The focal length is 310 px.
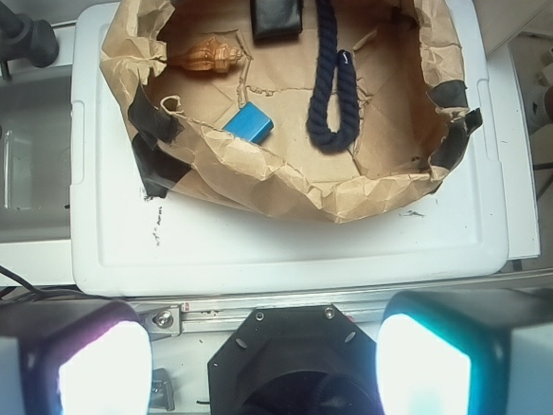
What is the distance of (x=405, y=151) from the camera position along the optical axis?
0.282 m

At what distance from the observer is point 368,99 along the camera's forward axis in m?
0.288

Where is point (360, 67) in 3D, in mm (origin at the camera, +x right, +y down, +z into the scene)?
(78, -129, 289)

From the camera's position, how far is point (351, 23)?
0.289 meters

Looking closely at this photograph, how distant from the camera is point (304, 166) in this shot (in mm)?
281

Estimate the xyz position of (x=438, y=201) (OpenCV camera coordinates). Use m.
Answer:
(0.151, -0.006, 0.295)

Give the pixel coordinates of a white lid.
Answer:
[279, 247]

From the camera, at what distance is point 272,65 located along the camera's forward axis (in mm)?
287

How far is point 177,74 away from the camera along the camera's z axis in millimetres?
283

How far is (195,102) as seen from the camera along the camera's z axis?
0.924ft

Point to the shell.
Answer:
(209,54)

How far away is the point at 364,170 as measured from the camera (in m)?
0.283
